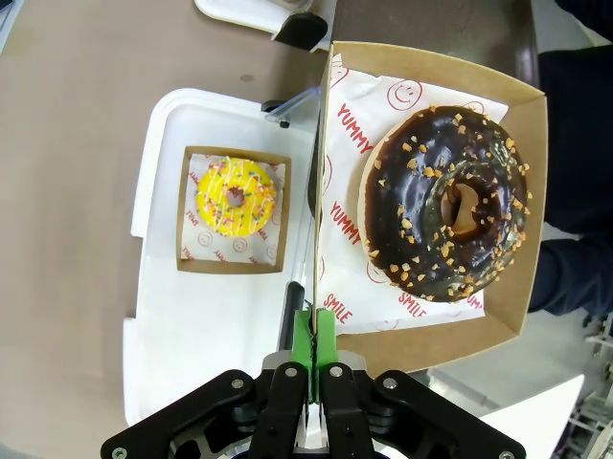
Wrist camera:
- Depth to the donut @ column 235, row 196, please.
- 0.395m.
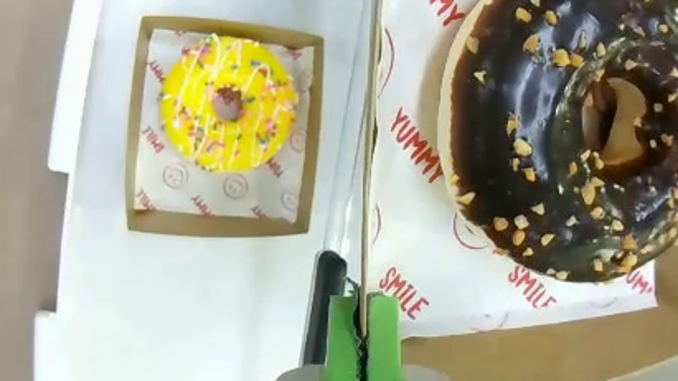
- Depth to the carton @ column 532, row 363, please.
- 0.180m.
